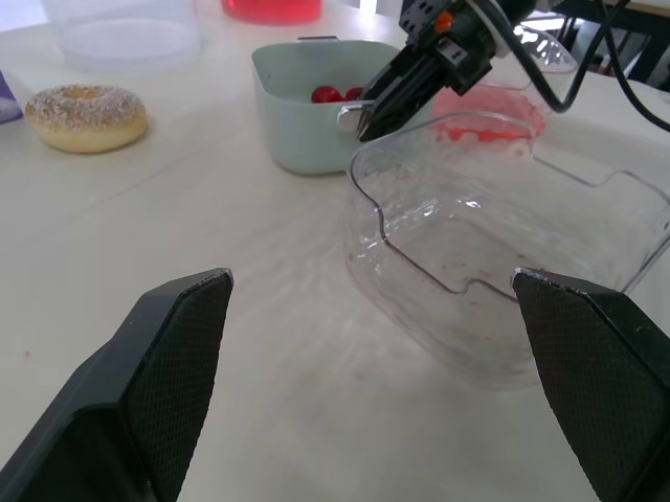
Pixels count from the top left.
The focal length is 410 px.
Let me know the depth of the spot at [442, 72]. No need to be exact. 27 cm
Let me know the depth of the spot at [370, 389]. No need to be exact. 20 cm
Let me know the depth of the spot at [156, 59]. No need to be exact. 48 cm
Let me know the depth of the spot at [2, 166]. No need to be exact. 32 cm
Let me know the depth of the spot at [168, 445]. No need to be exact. 7 cm
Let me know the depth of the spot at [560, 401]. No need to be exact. 8 cm
